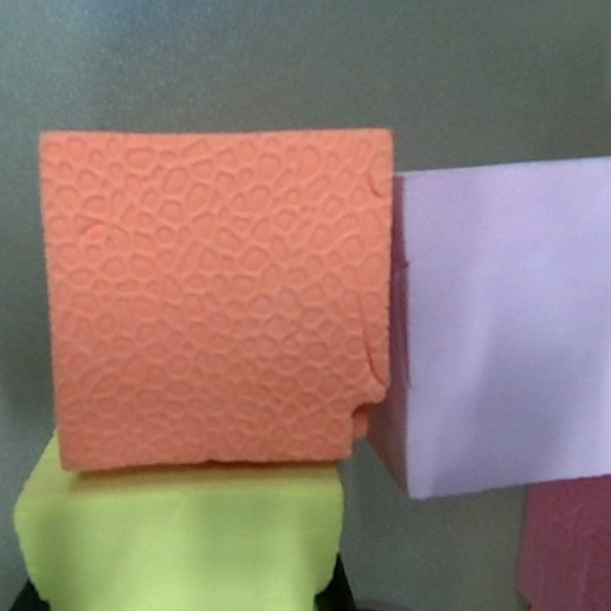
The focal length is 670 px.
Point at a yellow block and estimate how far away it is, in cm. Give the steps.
Location: (177, 575)
Edge pixels: (32, 581), (312, 609)
Size in the image = sqrt((312 - 32)^2 + (609 - 581)^2) = 281 px
Physical size ≈ 5.3 cm
Distance from the camera = focal length * physical size / size in the image = 670 * 5.3 / 281 = 12.6 cm
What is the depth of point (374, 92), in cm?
17.1
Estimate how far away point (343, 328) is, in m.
0.117
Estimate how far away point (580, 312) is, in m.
0.117
